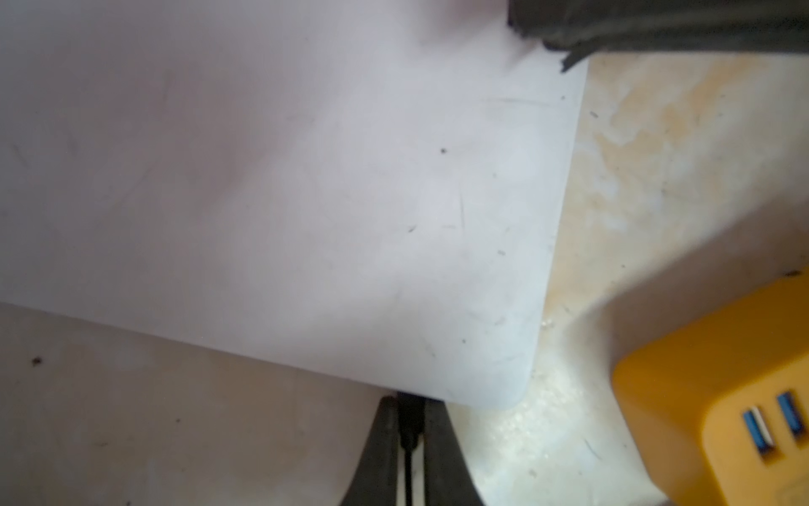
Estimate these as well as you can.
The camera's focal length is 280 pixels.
The fingertips would come level with the white closed laptop at (306, 197) after a forward move of 0.020 metres.
The end effector points straight at the orange power strip at (722, 395) after shifting 0.080 metres to the right and 0.025 metres up.
Laterally, the white closed laptop at (306, 197) lies away from the gripper tips by 0.030 metres to the left.
In the camera picture, the vertical way to aim at the white closed laptop at (306, 197) is up.
